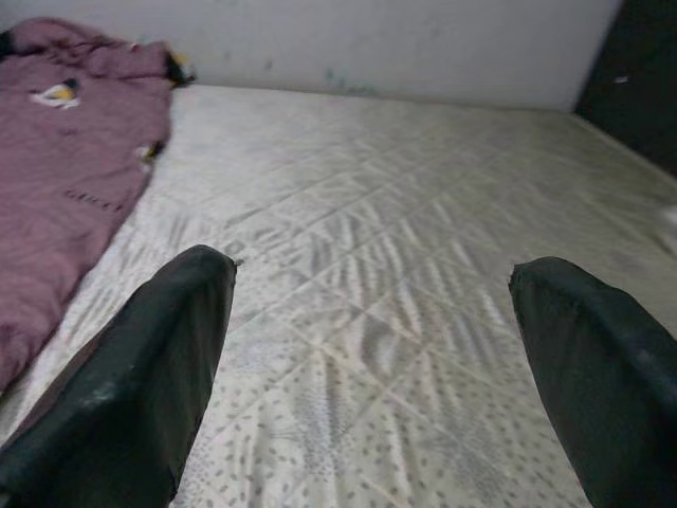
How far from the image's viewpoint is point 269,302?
587mm

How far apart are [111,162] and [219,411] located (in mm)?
555

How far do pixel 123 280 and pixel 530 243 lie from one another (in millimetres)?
679

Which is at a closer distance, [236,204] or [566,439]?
[566,439]

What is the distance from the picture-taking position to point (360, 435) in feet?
1.47

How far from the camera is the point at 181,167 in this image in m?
0.85

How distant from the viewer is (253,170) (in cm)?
87.1

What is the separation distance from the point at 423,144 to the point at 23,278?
2.877 feet

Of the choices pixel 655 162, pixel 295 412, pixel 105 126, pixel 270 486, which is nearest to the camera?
pixel 270 486

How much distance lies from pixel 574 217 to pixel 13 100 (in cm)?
120.1

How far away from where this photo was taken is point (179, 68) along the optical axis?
1.16 meters

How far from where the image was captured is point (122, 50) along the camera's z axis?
1.11 metres

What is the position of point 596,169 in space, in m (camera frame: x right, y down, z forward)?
(0.654, -0.207, 1.101)

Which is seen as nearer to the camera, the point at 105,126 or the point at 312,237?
the point at 312,237

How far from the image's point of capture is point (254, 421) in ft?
1.47

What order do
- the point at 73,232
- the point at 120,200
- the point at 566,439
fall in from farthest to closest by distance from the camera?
the point at 120,200 > the point at 73,232 > the point at 566,439

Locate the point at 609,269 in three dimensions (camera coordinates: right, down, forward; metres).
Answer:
(0.473, 0.034, 0.756)

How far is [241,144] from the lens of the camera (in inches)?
37.80

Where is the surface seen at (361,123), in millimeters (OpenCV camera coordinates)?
(52, -339, 1145)

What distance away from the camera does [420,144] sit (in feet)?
3.56

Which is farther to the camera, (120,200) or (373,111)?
(373,111)

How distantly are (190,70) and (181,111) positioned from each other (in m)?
0.24

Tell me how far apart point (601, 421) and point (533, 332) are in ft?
0.08
